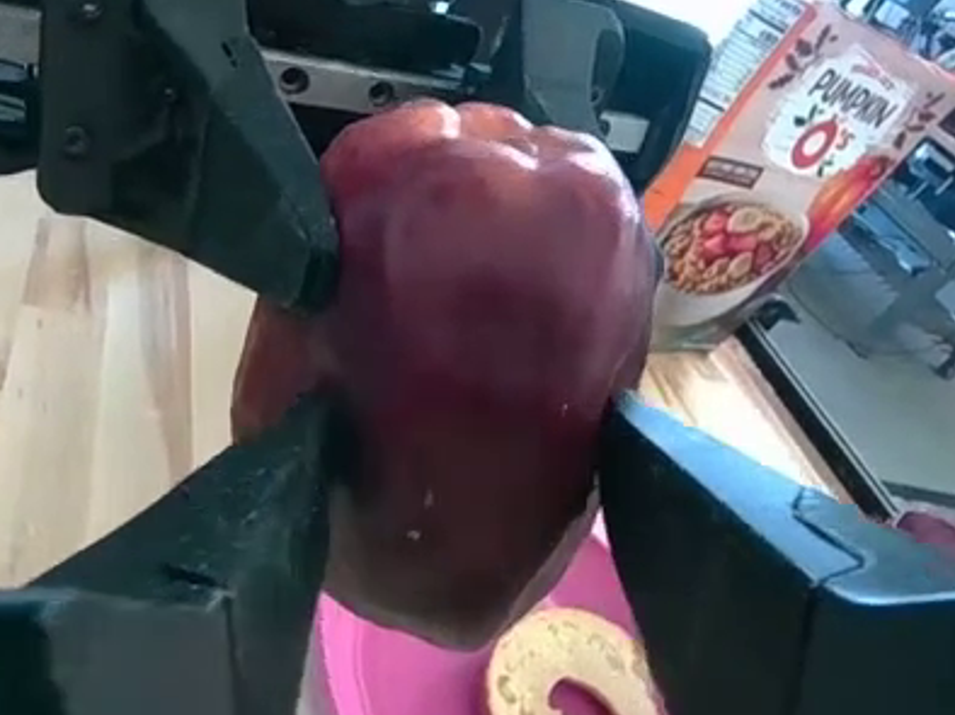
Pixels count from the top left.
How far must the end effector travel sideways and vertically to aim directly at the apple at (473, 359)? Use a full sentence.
Aligning the claw with the apple at (473, 359) in the gripper frame takes 0.1 in left and 0.6 in up.
